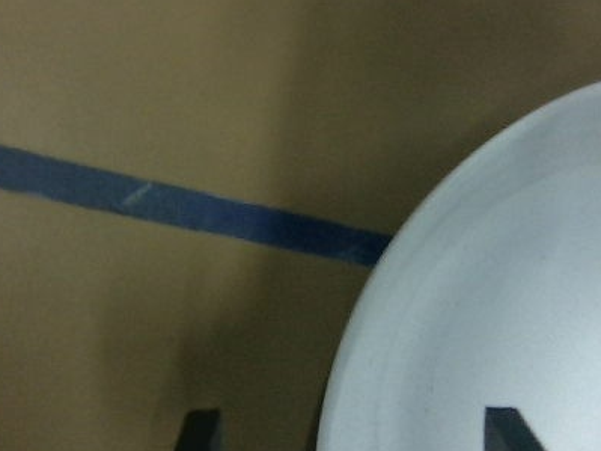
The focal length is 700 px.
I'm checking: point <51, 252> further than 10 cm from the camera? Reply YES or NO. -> YES
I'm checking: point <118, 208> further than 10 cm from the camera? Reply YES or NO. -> YES
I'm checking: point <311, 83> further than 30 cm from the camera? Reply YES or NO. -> NO
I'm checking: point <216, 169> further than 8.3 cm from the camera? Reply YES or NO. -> YES
